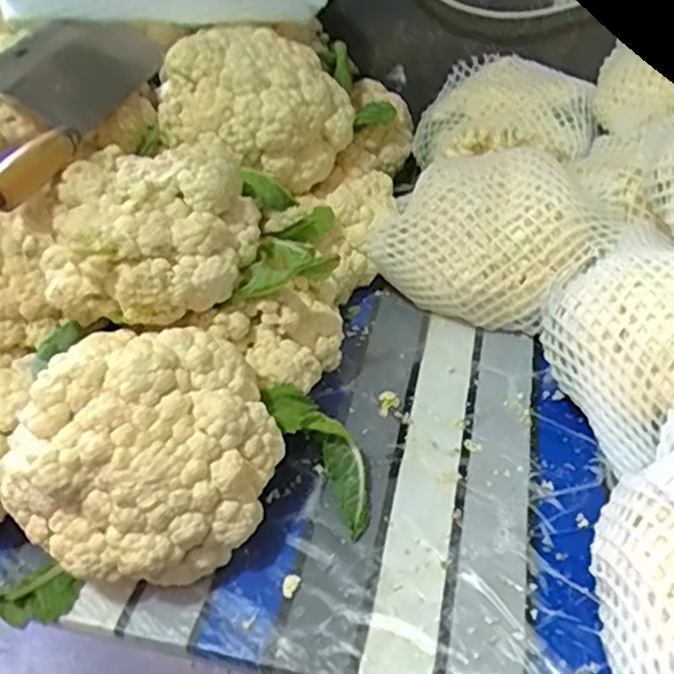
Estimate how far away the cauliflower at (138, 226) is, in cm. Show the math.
Endpoints: (42, 255), (256, 255)
Physical size ~ 17.0 cm
Size in the image = 256 - 42 = 214 px
Focal length ~ 680 px
Distance from the camera = focal length * physical size / size in the image = 680 * 17.0 / 214 = 54.0 cm
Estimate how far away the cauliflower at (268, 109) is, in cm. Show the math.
Endpoints: (162, 63), (353, 136)
Physical size ~ 20.4 cm
Size in the image = sqrt((353 - 162)**2 + (136 - 63)**2) = 204 px
Distance from the camera = focal length * physical size / size in the image = 680 * 20.4 / 204 = 68.0 cm
